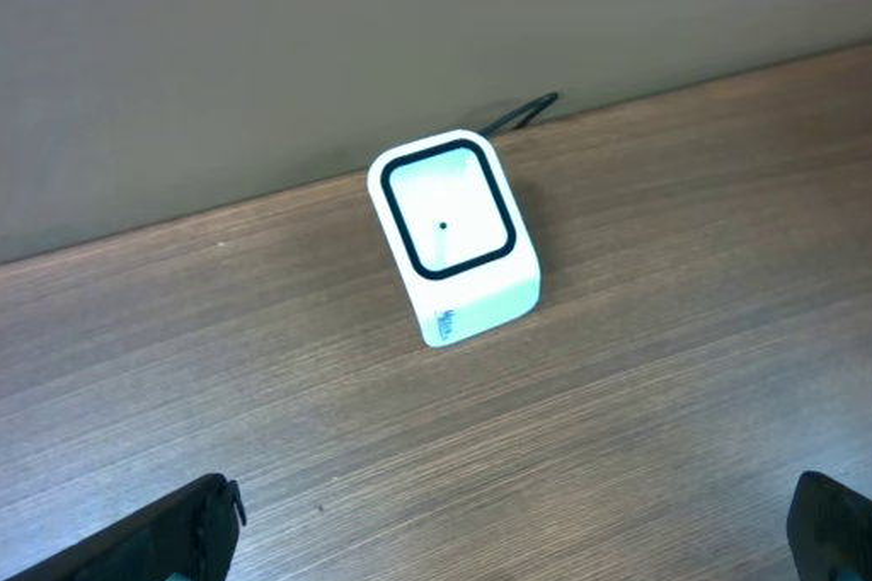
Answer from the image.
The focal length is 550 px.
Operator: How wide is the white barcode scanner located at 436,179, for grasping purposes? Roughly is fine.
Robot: Roughly 0.09 metres
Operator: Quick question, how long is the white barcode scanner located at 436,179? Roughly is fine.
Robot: Roughly 0.14 metres
